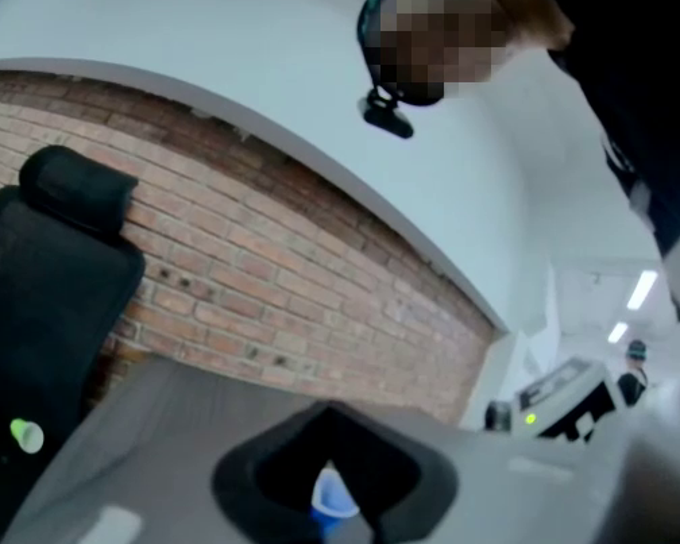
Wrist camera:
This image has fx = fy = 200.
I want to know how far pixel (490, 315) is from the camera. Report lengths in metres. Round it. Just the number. 1.09
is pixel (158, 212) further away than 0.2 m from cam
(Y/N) Y
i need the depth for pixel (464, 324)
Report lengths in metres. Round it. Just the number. 1.06
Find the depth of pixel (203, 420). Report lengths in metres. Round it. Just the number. 0.26
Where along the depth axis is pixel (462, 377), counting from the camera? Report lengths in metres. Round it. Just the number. 1.09
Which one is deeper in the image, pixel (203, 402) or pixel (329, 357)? pixel (329, 357)
